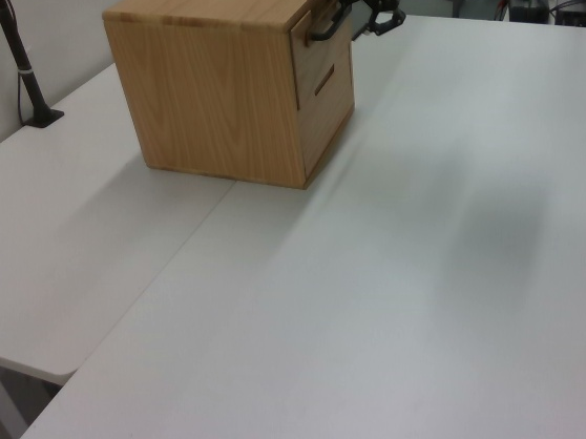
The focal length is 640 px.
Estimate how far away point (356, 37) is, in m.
1.205
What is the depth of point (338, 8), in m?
1.184
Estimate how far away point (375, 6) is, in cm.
114.7
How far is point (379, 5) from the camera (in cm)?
114.1
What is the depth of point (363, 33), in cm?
119.9
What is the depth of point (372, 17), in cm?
116.2
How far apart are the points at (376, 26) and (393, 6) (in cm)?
5.4
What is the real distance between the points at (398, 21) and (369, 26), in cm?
5.8
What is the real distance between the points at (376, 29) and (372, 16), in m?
0.029
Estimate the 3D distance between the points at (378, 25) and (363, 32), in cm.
3.0
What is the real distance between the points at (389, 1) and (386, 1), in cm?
0.4
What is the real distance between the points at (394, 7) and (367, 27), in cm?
6.6
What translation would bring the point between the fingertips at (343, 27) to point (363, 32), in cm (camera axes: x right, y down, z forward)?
3.7, 1.2, -1.5
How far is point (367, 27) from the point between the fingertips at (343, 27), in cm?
5.2
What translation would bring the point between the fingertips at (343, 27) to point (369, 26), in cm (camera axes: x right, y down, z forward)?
4.6, 0.6, -3.2
